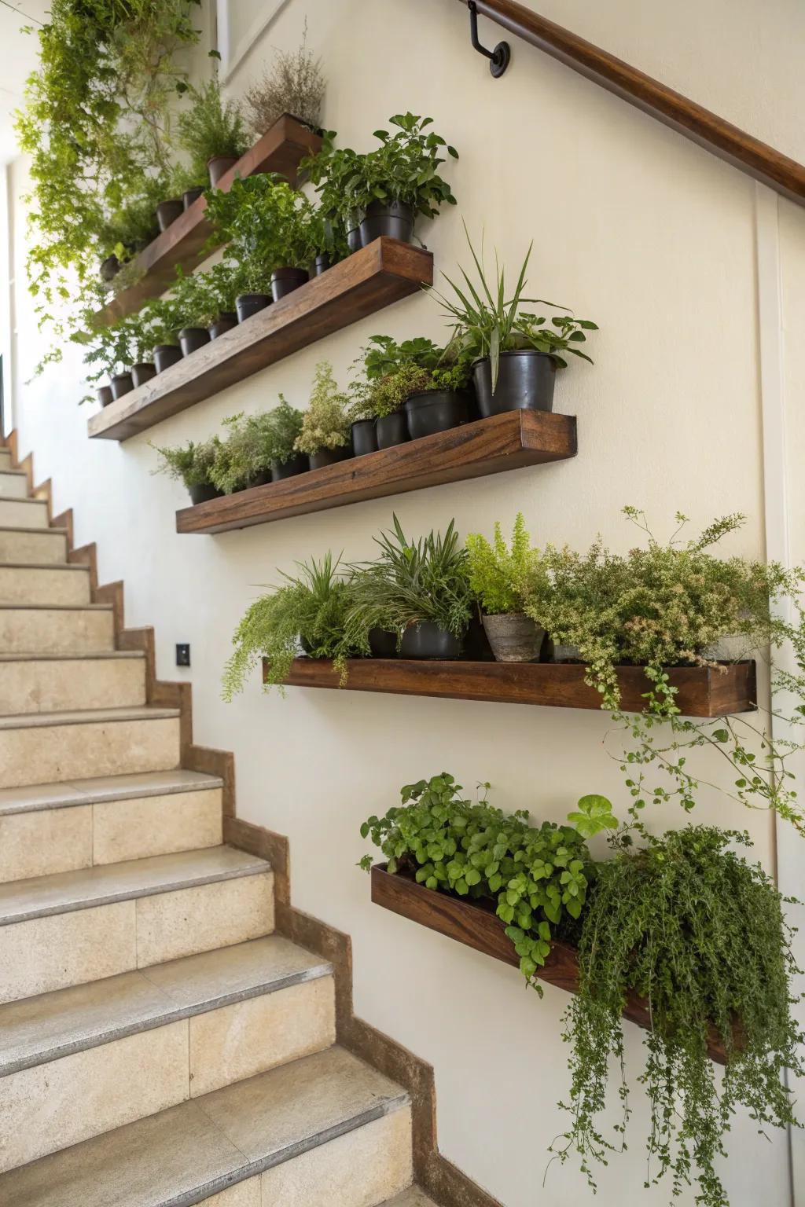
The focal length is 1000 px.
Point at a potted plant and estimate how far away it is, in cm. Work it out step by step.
Location: (511, 340)
Opposite edges: (464, 227), (552, 408)
Apparent size = √((552 - 464)² + (408 - 227)²) = 201 px
True size ≈ 40.7 cm
Distance = focal length · true size / apparent size = 1000 · 40.7 / 201 = 202.5 cm
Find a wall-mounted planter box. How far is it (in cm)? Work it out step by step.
Location: (534, 684)
Opposite edges: (291, 673), (755, 694)
Apparent size = √((755 - 291)² + (694 - 673)²) = 464 px
True size ≈ 87.5 cm
Distance = focal length · true size / apparent size = 1000 · 87.5 / 464 = 188.6 cm
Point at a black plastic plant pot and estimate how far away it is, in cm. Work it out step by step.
Location: (516, 383)
Opposite edges: (476, 390), (555, 376)
Apparent size = √((555 - 476)² + (390 - 376)²) = 80 px
True size ≈ 16.3 cm
Distance = focal length · true size / apparent size = 1000 · 16.3 / 80 = 203.8 cm
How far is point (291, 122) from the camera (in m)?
2.801
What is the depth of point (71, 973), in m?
2.577
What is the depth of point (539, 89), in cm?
218.8
